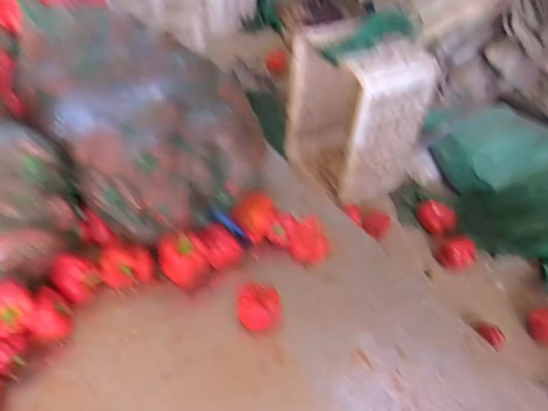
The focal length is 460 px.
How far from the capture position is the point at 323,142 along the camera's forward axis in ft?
5.901

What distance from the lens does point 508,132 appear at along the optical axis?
1464 millimetres

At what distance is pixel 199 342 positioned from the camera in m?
0.836

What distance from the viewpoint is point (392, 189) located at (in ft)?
5.523

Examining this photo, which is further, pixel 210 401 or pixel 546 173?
pixel 546 173

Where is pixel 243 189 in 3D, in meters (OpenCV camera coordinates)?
(-0.063, -0.032, 0.952)

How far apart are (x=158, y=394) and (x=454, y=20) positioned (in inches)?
59.27

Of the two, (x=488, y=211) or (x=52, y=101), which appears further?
(x=488, y=211)

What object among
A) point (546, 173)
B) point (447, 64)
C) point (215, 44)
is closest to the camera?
point (546, 173)

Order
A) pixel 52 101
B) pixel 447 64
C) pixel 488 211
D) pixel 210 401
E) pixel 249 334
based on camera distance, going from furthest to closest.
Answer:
pixel 447 64
pixel 488 211
pixel 52 101
pixel 249 334
pixel 210 401

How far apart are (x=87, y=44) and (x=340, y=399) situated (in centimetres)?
99.9

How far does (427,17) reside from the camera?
168.3cm

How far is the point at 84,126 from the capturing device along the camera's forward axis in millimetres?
957

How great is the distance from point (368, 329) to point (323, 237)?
8.37 inches

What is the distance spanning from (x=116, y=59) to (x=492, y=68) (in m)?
1.373

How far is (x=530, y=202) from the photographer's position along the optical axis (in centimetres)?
135.8

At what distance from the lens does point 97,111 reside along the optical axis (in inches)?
37.52

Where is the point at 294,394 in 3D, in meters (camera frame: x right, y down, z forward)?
(0.035, 0.318, 0.778)

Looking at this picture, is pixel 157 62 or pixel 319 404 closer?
pixel 319 404

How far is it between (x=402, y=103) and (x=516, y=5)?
0.556 meters

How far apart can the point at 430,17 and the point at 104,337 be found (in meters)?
1.522

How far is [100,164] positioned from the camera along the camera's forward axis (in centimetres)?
87.3

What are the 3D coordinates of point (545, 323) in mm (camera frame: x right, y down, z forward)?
(817, 357, 1394)
